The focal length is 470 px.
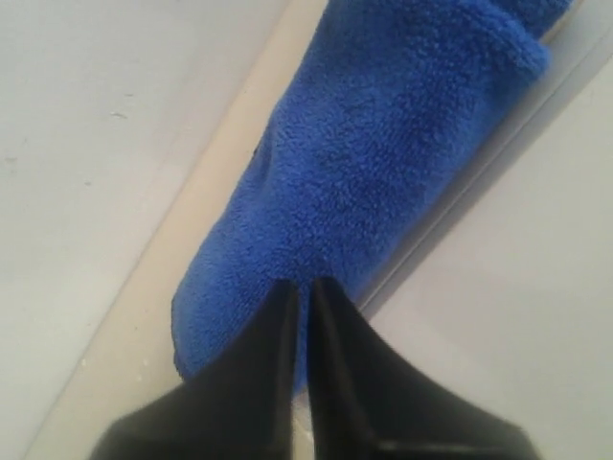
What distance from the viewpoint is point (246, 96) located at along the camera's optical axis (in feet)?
0.72

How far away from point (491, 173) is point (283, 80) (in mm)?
105

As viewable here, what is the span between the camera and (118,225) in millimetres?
241

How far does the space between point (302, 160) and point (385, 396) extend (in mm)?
81

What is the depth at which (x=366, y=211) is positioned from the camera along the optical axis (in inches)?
4.87

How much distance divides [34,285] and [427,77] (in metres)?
0.22

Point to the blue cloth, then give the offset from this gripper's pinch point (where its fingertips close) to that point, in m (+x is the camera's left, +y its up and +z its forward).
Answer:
(383, 163), offset (-0.018, 0.043, -0.001)

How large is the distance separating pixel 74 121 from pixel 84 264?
9.0 centimetres

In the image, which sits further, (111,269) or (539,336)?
(111,269)

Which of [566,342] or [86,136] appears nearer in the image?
[566,342]

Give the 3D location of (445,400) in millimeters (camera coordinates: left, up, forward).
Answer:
(-19, -26, 65)

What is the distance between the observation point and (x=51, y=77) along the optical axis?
172 millimetres

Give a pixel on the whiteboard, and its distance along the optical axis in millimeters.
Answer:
(517,327), 129 millimeters

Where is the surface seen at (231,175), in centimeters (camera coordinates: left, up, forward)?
(3.5, 1.6, 22.4)

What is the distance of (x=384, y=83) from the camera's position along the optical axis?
0.383ft

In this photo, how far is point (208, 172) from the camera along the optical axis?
236 mm

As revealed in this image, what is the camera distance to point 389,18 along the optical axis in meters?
0.12

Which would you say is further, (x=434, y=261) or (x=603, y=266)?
(x=434, y=261)

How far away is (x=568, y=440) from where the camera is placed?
0.12m
